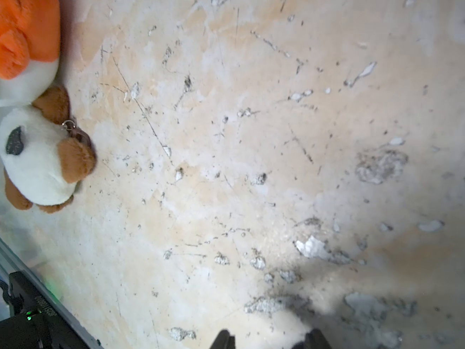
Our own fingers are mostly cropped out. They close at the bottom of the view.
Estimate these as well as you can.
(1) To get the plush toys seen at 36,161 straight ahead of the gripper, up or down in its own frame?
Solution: up
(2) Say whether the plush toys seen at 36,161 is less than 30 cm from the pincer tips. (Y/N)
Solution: Y
